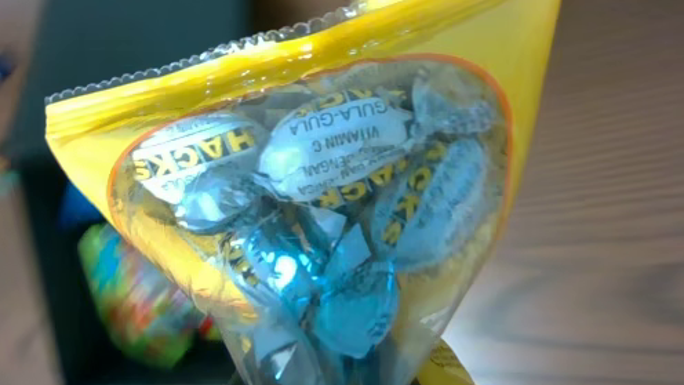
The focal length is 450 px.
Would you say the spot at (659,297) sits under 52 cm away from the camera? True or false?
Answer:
True
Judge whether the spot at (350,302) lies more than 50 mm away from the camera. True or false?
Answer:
True
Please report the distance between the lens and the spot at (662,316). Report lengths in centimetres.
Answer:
About 28.5 cm.
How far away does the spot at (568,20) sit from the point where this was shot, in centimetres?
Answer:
The depth is 27.9 cm.
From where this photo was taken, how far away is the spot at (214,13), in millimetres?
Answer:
That's 280 mm.
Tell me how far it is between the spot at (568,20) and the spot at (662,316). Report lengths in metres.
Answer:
Somewhere around 0.190 m.
